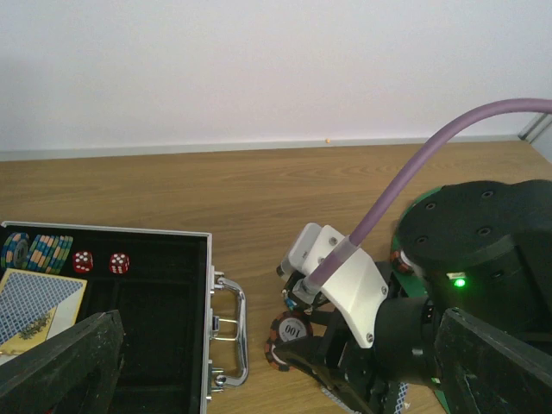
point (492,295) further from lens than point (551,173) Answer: no
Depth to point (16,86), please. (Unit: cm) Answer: 37.4 centimetres
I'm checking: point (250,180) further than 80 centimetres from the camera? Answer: no
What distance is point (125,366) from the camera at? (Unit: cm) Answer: 29.8 centimetres
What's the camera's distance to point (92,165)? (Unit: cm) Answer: 44.2 centimetres
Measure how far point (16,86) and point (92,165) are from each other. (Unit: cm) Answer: 11.5 centimetres
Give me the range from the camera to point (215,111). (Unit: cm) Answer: 48.2 centimetres
